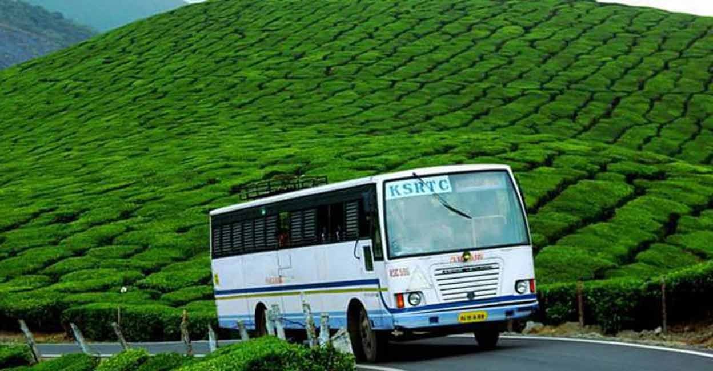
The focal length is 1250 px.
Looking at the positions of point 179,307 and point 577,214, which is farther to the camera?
point 577,214

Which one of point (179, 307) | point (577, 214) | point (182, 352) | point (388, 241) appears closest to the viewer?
point (388, 241)

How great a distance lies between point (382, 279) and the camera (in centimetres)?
2228

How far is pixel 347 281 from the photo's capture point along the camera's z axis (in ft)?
78.3

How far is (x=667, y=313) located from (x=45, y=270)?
3503cm

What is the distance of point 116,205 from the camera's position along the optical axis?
2667 inches

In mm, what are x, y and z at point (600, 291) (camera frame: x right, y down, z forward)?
(5026, 2193, 25656)

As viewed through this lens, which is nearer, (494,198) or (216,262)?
(494,198)

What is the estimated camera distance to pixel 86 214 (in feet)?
216

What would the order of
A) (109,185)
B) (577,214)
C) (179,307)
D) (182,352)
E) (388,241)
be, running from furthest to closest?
(109,185)
(577,214)
(179,307)
(182,352)
(388,241)

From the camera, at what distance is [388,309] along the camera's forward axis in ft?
72.2

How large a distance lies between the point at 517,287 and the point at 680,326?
11.7 feet

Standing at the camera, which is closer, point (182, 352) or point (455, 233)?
point (455, 233)

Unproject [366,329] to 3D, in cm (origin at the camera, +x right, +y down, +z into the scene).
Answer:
(19, 268, 2312)

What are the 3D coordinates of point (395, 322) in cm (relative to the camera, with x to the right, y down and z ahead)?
(67, 240, 2181)

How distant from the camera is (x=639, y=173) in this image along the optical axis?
6612cm

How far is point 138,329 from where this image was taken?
129ft

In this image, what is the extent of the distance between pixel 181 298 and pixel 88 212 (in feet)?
77.8

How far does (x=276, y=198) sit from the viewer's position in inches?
1094

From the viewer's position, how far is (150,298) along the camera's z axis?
45.3 metres

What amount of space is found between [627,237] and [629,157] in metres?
21.7

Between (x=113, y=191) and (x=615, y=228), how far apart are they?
3205cm

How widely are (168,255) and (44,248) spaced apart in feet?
25.7
